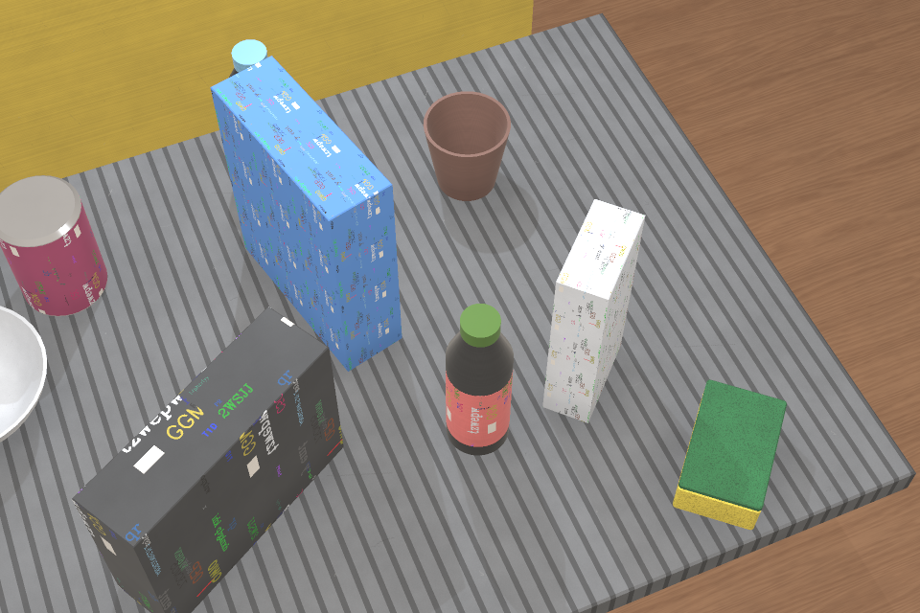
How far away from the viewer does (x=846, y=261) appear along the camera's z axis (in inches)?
81.48

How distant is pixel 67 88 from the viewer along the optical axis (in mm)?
1414

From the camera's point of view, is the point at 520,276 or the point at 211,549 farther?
the point at 520,276

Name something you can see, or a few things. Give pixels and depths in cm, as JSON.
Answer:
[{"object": "cup", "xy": [467, 134], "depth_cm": 125.3}, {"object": "box", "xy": [591, 308], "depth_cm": 98.2}]

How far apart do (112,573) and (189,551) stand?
8.6 centimetres

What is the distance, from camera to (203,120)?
153.1cm

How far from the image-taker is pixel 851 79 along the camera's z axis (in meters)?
2.283

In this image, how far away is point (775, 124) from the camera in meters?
2.226

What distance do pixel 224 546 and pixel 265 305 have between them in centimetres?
25.0

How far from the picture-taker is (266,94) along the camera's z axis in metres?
1.037

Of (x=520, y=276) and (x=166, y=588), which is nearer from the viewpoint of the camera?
(x=166, y=588)

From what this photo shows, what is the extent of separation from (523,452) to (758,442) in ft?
0.616

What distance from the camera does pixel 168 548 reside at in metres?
0.931

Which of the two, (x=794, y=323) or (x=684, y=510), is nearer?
(x=684, y=510)

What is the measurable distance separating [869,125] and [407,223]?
124.9 cm

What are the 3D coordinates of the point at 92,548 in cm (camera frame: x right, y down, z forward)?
(-28.7, 18.9, 105.3)

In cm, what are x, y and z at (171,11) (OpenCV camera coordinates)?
(-29.8, -30.4, 138.9)

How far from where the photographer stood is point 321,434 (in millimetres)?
1050
